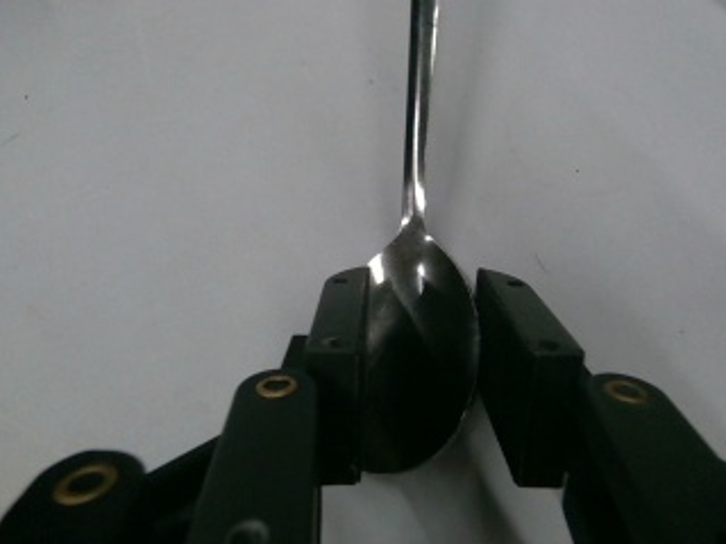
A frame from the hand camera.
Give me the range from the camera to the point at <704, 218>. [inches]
Somewhere near 4.6 in.
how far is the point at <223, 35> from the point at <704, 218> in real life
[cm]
It's about 14.7 cm.
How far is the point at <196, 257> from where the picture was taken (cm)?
Its depth is about 12.6 cm.
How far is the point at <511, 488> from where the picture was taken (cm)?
Around 9.8 cm.
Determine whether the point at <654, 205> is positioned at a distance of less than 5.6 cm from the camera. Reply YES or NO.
NO
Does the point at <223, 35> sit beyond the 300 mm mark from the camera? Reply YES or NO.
NO
